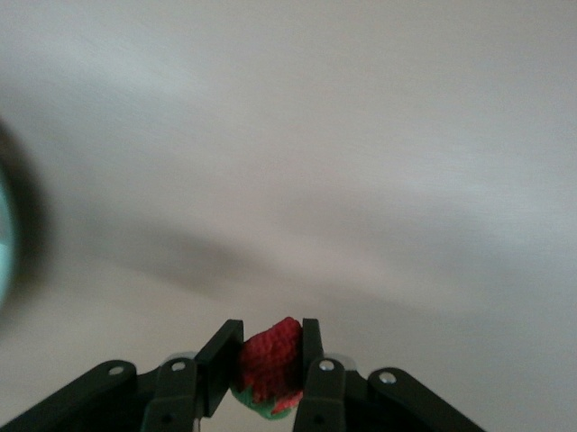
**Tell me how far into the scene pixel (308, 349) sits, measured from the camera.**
~13.2cm

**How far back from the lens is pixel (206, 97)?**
~22.1cm

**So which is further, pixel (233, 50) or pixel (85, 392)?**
Pixel (233, 50)

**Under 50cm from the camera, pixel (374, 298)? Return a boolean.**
True

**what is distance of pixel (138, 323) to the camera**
~25.0cm

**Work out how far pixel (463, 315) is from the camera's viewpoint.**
~24.8cm

